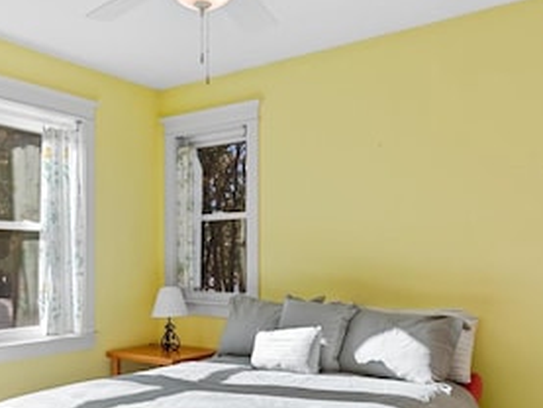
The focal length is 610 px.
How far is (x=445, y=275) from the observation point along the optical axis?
372cm

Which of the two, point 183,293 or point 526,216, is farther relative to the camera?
point 183,293

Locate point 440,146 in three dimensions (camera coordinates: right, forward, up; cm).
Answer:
(94, 378, 32)

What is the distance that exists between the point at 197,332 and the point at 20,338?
1395 mm

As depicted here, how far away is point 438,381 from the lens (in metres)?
3.13

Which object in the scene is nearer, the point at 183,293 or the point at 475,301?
the point at 475,301

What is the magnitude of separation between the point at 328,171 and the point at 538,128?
1.21m

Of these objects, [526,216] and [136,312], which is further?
[136,312]

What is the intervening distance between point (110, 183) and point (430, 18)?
2381mm

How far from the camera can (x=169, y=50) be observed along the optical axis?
3998mm

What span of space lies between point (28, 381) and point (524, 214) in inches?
123

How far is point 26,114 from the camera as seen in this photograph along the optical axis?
12.8ft

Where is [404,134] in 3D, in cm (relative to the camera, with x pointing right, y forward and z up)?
(77, 389, 41)

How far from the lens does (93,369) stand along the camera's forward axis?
13.8ft

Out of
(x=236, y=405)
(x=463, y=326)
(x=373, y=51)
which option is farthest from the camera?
(x=373, y=51)

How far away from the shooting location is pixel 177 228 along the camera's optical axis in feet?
15.7

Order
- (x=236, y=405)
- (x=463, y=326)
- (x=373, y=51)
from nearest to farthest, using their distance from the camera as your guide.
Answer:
(x=236, y=405)
(x=463, y=326)
(x=373, y=51)

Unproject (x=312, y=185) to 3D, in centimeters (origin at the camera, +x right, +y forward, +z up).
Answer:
(25, 420, 12)

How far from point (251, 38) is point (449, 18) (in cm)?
113

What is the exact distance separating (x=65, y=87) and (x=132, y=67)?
51 cm

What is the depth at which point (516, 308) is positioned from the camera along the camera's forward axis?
3.52m

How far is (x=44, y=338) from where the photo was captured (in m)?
3.88

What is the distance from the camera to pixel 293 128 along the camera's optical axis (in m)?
4.29
